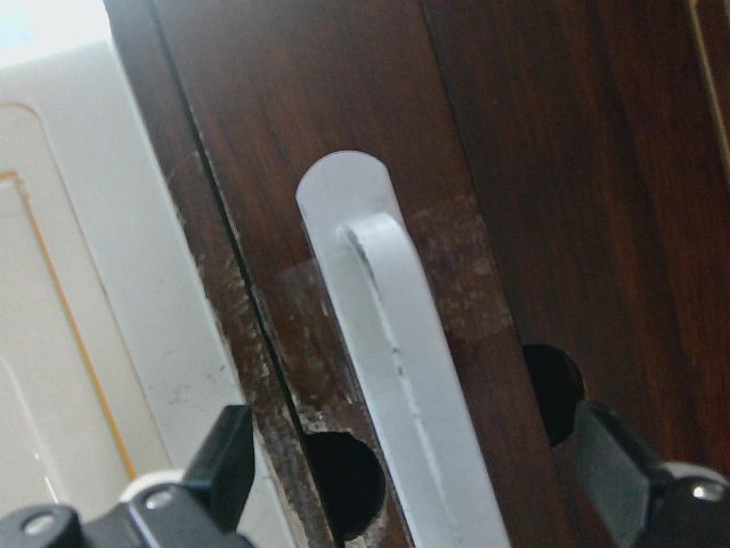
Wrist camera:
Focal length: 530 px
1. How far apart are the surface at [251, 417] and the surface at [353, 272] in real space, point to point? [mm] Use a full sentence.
The surface at [251, 417] and the surface at [353, 272] are 50 millimeters apart.
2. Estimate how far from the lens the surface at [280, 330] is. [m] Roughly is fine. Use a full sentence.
The distance from the camera to the surface at [280, 330] is 0.17 meters.
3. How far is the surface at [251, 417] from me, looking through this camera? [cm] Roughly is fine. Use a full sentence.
The z-distance from the camera to the surface at [251, 417] is 14 centimeters.
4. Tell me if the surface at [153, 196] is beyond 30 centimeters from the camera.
No
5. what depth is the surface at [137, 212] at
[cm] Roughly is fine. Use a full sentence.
The range from the camera to the surface at [137, 212] is 16 centimeters.
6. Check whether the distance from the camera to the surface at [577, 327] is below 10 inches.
Yes
